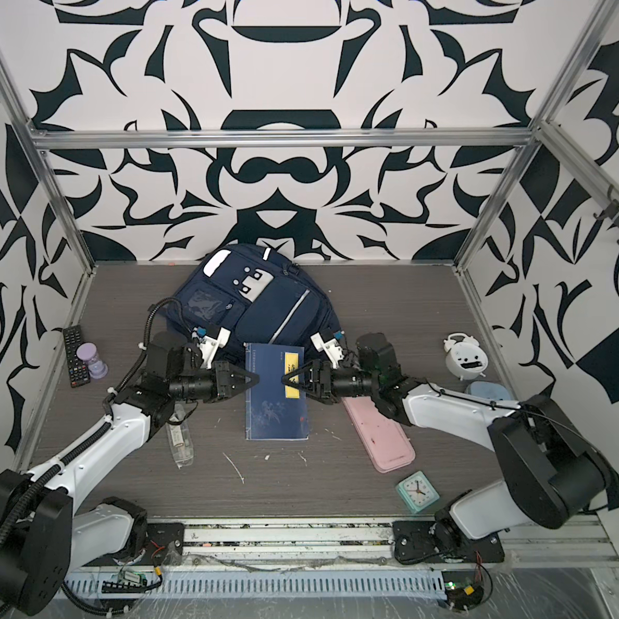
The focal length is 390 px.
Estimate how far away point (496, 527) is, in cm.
57.5
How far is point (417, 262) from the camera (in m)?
1.285
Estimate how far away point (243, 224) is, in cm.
118.0
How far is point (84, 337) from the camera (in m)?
1.068
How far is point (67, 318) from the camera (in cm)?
117.4
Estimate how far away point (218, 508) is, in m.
0.801
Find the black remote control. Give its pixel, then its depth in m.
(78, 369), 0.984 m
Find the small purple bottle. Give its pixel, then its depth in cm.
(87, 351), 92.3 cm
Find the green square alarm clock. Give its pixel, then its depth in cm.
(419, 493), 79.8 cm
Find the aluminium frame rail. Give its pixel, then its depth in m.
(518, 555), 0.741 m
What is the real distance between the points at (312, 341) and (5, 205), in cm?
75.5
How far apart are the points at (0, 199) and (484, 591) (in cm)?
125.0
